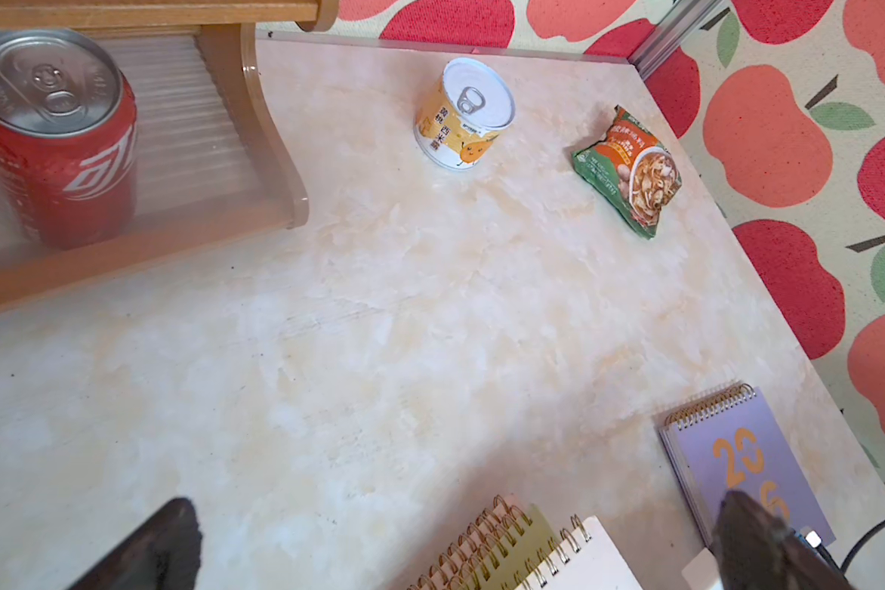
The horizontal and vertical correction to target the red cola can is 17 cm left and 4 cm up.
